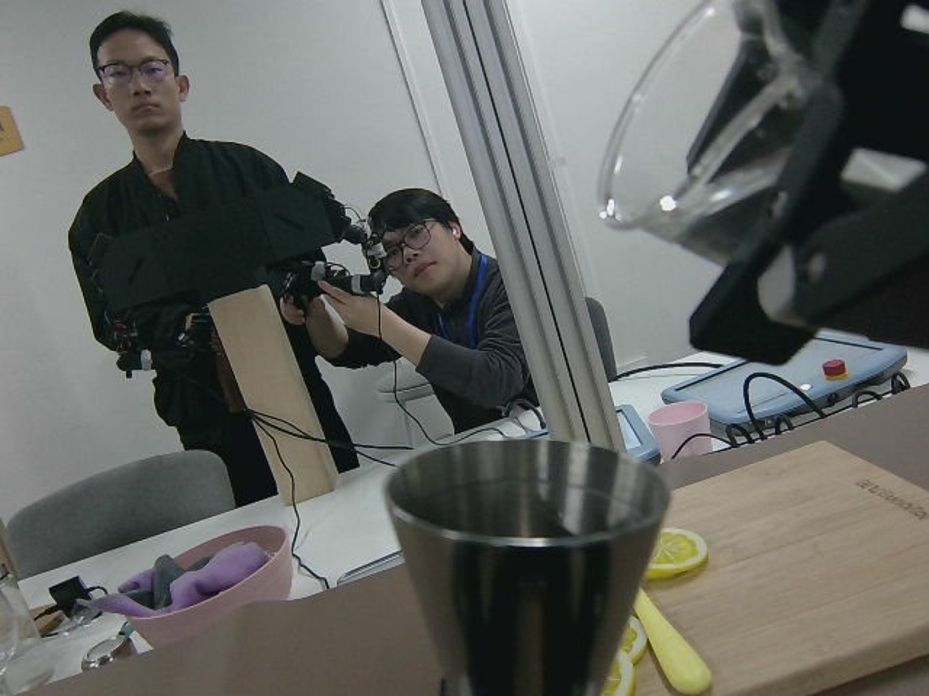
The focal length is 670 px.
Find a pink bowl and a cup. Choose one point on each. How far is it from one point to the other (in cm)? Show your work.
Pink bowl: at (269, 583), depth ≈ 76.1 cm
Cup: at (675, 421), depth ≈ 84.3 cm
Gap across the image ≈ 51.4 cm
Depth gap = 84.3 - 76.1 = 8.2 cm
Straight-line distance = √(gap across the image² + depth gap²) = √(51.4² + 8.2²) = 52.0 cm
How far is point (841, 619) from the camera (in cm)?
37.7
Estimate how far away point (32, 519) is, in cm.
131.8
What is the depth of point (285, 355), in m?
1.22
